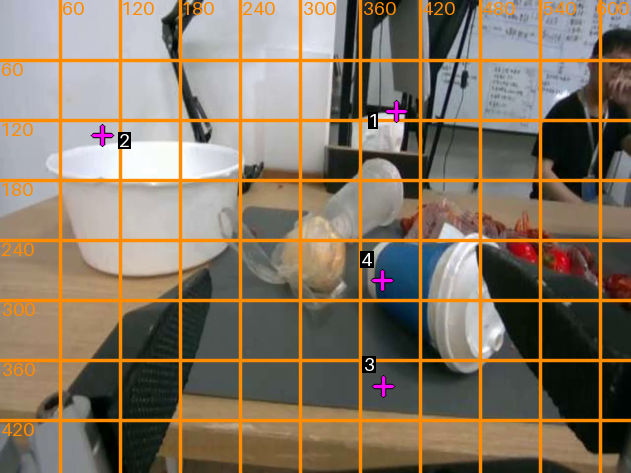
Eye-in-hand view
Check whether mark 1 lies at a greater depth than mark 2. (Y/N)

Y

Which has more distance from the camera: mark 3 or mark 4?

mark 4

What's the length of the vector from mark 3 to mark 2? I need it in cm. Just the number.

85.9

